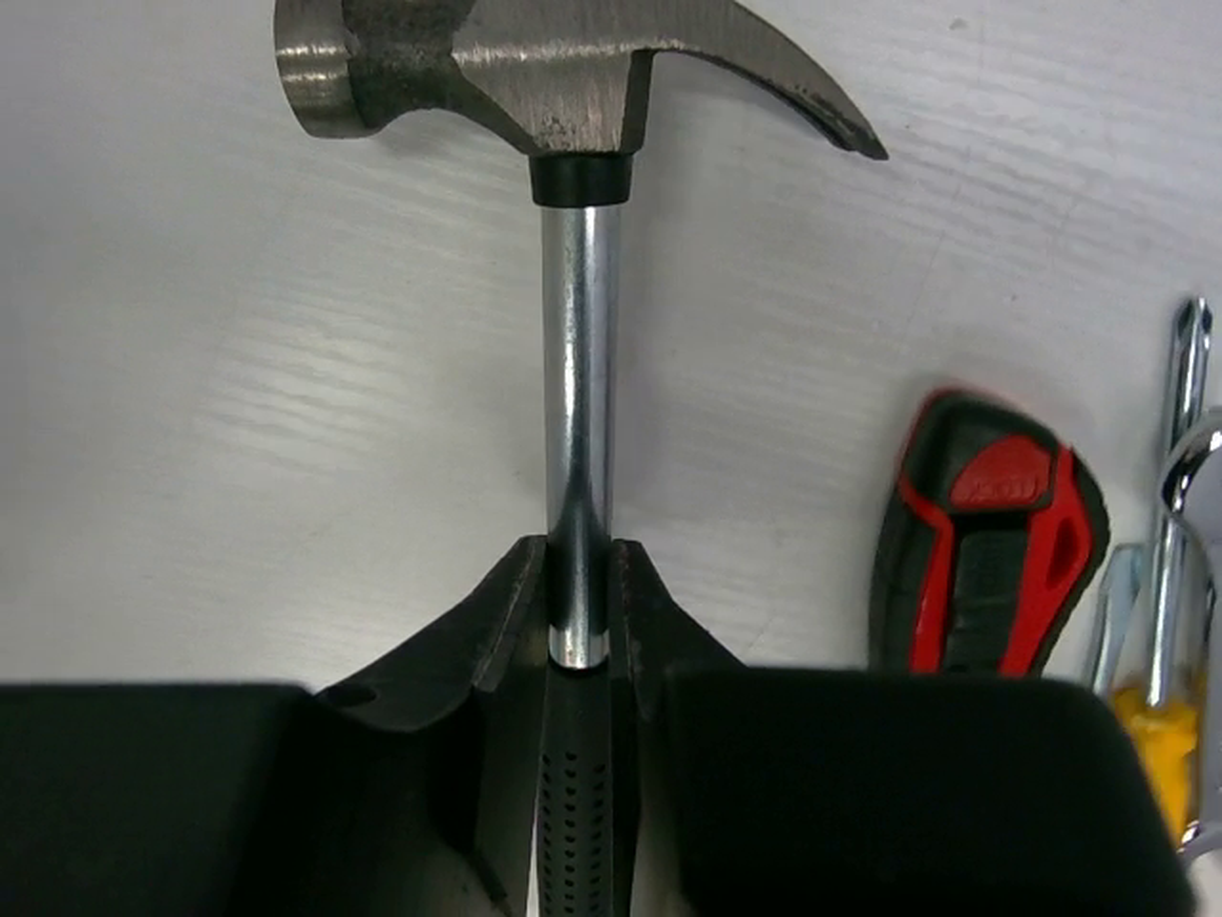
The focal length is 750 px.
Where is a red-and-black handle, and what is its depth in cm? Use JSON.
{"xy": [984, 535], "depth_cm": 13.5}
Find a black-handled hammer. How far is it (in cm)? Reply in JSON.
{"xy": [579, 381], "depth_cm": 12.2}
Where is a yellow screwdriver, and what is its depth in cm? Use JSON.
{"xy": [1158, 734], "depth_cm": 16.5}
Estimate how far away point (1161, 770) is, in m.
0.169
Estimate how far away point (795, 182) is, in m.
0.123
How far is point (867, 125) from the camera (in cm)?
11.2
